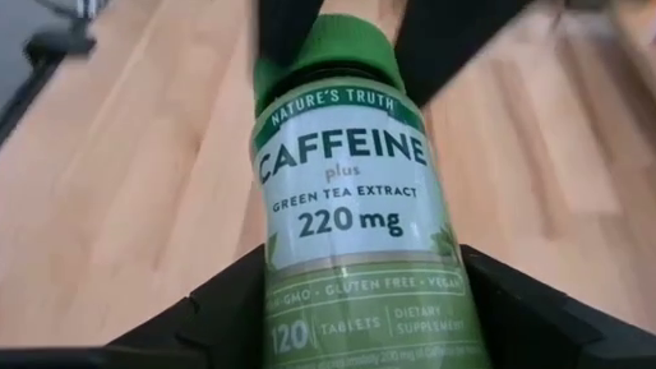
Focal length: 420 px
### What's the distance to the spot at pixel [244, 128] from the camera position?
0.336 m

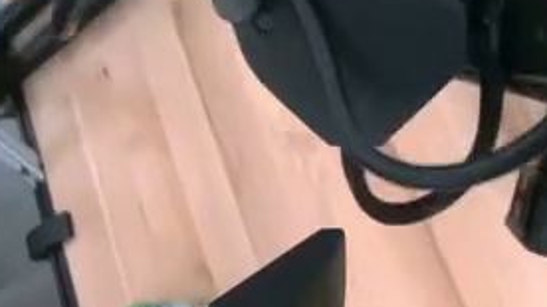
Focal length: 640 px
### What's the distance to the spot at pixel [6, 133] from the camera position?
0.658 m

